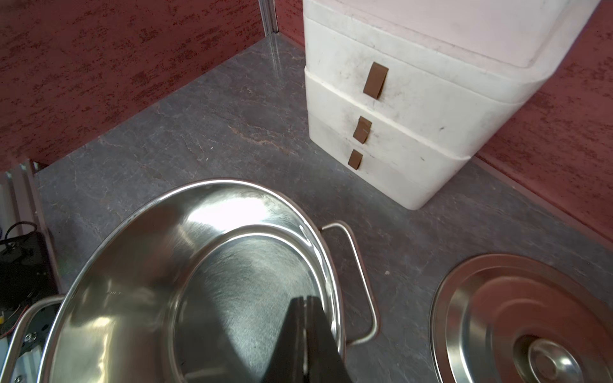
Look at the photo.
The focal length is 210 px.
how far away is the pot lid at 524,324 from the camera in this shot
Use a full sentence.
The distance between the lens and the pot lid at 524,324 is 29.6 cm.
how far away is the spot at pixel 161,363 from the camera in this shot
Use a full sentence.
The distance between the lens and the spot at pixel 161,363 is 29.9 cm.
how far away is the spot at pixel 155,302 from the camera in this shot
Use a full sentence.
The distance between the lens and the spot at pixel 155,302 is 30.9 cm.
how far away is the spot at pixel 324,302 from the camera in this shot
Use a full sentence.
The distance between the lens and the spot at pixel 324,302 is 32.6 cm.
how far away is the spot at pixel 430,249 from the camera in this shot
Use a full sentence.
The distance between the lens and the spot at pixel 430,249 is 36.1 cm.
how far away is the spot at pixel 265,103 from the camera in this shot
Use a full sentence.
The distance between the lens and the spot at pixel 265,103 is 54.1 cm.
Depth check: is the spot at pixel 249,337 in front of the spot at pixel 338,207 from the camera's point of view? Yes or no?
yes
